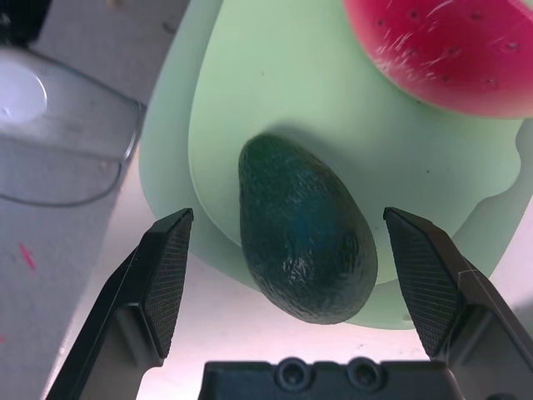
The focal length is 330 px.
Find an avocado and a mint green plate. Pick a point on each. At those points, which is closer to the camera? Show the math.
Avocado: pixel (310, 252), depth: about 12.1 cm
Mint green plate: pixel (484, 237), depth: about 17.2 cm
Comparison: 12.1 < 17.2
Answer: avocado
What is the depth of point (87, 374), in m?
0.063
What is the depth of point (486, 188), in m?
0.173
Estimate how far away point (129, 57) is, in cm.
84.9
